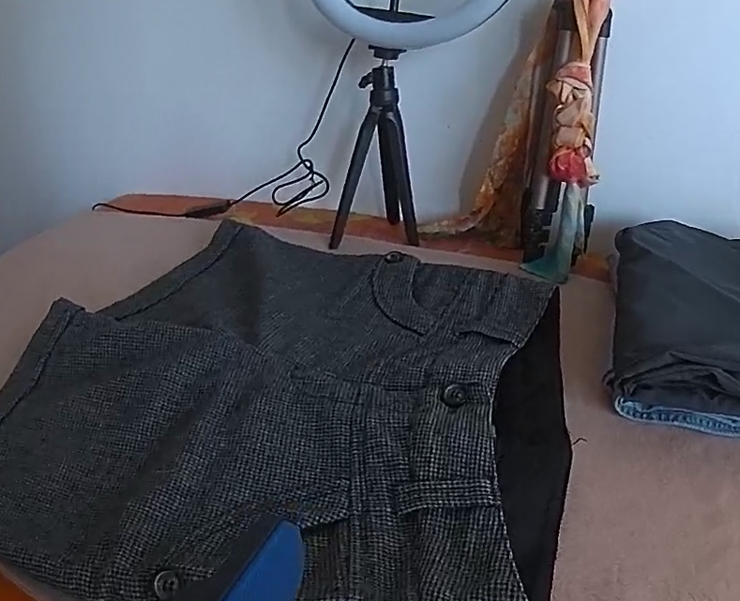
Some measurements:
The estimated depth of the surface at <102, 567> from the camera is 0.244m.
The camera's distance to the surface at <380, 294> is greater than its distance to the pants at <297, 416> by 0.158m.
Relative to the surface at <550, 507>, the surface at <245, 139> is further back by 0.511m.
Seen from the camera, the surface at <498, 522> lies at a depth of 0.269m.
The distance from the camera to the surface at <48, 232> comes out to 0.774m.
